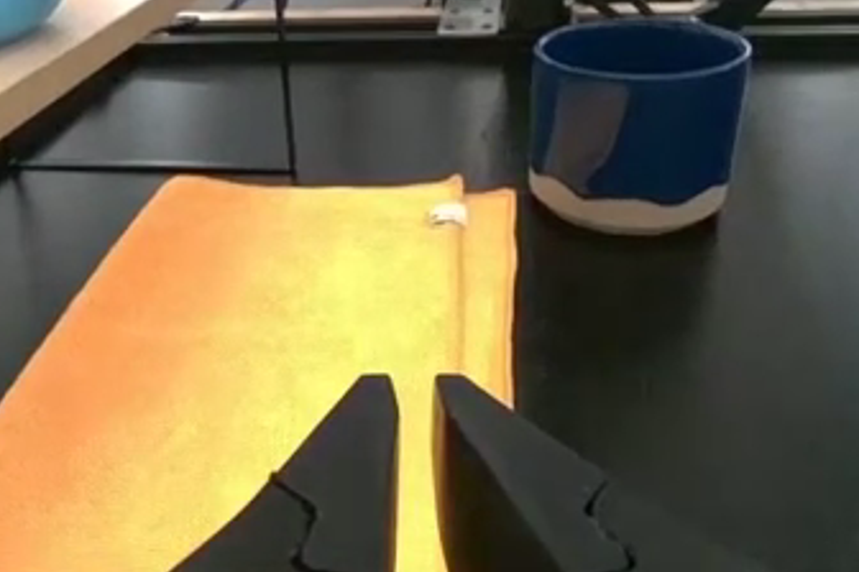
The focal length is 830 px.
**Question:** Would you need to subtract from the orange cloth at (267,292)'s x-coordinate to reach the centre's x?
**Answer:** no

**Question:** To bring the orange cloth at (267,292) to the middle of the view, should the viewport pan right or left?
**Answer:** left

